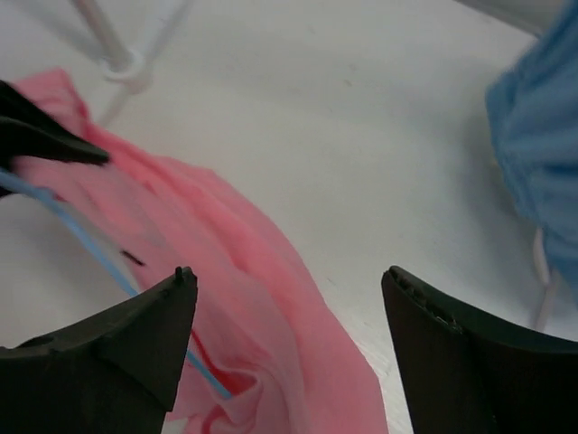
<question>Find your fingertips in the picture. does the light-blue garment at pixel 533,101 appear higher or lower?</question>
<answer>Higher.</answer>
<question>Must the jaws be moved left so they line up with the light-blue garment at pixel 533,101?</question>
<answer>No.</answer>
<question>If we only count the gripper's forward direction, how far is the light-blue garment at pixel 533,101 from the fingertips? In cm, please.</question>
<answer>16.9 cm.</answer>
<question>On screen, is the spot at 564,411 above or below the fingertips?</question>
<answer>Below.</answer>
